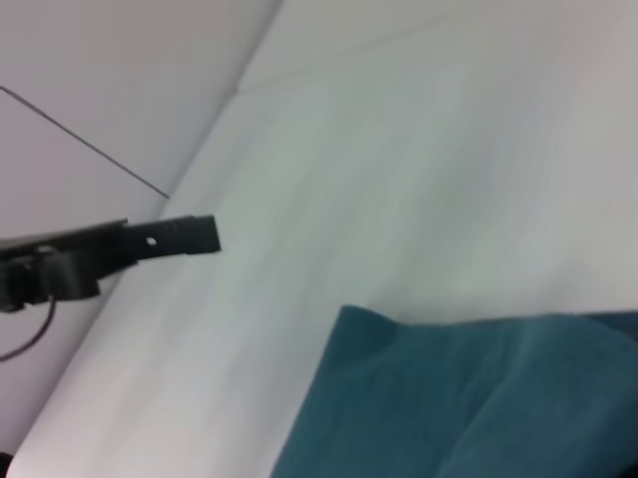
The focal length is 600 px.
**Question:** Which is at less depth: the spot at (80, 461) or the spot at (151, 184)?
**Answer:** spot at (80, 461)

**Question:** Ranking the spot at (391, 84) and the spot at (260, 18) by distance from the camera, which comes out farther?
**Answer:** spot at (260, 18)

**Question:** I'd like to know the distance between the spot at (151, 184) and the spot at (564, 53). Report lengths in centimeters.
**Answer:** 61.1

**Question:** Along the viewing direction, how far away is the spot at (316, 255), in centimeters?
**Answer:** 48.3

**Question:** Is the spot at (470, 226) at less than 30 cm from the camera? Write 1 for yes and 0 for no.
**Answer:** 0

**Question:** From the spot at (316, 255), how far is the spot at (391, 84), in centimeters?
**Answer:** 17.3

